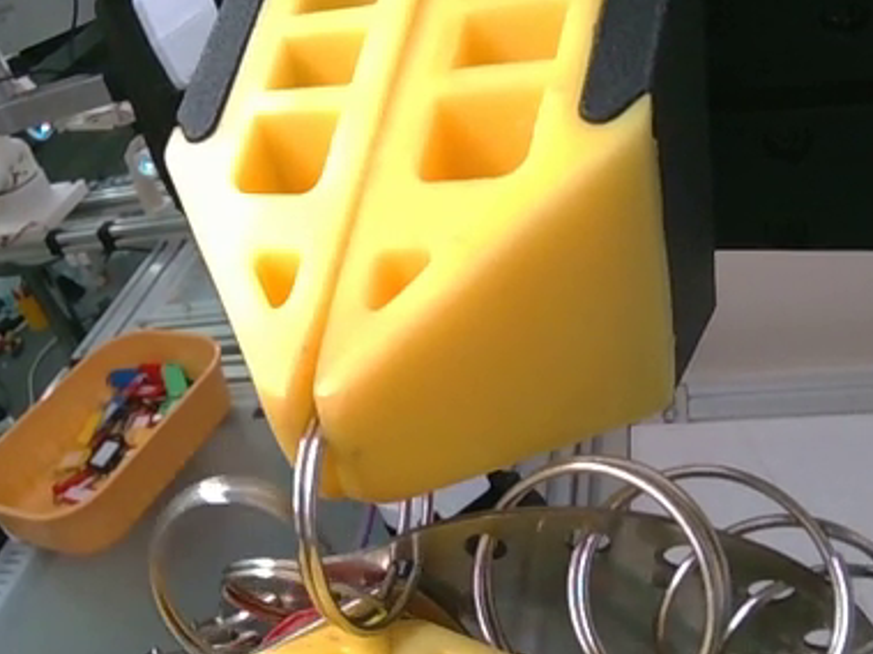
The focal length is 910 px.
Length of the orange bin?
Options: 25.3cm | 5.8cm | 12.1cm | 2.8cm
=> 25.3cm
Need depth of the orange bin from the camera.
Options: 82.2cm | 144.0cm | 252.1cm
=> 82.2cm
